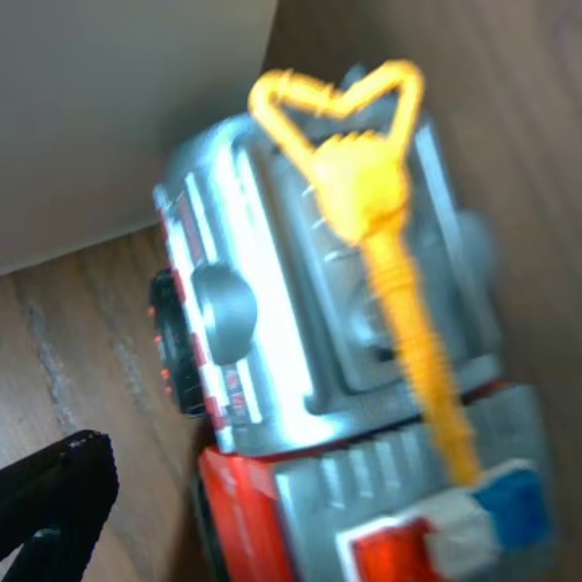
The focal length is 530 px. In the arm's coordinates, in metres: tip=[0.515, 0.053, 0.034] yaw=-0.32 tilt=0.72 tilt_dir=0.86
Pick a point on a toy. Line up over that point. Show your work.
Toy: pixel (353, 518)
Going straight down, the gripper lands at: (354, 481)
Gap right in the picture ≈ -0.008 m
Gap up in the picture ≈ -0.002 m
Picture right, in the arm's axes = (cos(yaw), sin(yaw)) = (cos(-0.32), sin(-0.32)) = (0.949, -0.315)
Picture up, in the arm's axes = (-sin(yaw), cos(yaw)) = (0.315, 0.949)
Move = gap right * picture right + gap up * picture up = -0.008 * (0.949, -0.315) + (-0.002) * (0.315, 0.949) = (-0.008, 0.001) m
New position = tip + move = (0.515, 0.053) + (-0.008, 0.001) = (0.507, 0.054) m
Length of the move = sqrt((-0.008)^2 + 0.001^2) = 0.008 m
Lined up before the move (within 0.02 m)? 0.008 < 0.02, so yes
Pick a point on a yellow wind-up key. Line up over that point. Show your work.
Yellow wind-up key: pixel (403, 309)
Going straight down, the gripper lands at: (354, 481)
Gap right in the picture ≈ -0.003 m
Gap up in the picture ≈ 0.025 m
Picture right, in the arm's axes = (cos(yaw), sin(yaw)) = (cos(-0.32), sin(-0.32)) = (0.949, -0.315)
Picture up, in the arm's axes = (-sin(yaw), cos(yaw)) = (0.315, 0.949)
Move = gap right * picture right + gap up * picture up = -0.003 * (0.949, -0.315) + 0.025 * (0.315, 0.949) = (0.005, 0.025) m
New position = tip + move = (0.515, 0.053) + (0.005, 0.025) = (0.520, 0.078) m
Length of the move = sqrt(0.005^2 + 0.025^2) = 0.025 m
Lined up before the move (within 0.02 m)? 0.025 >= 0.02, so no
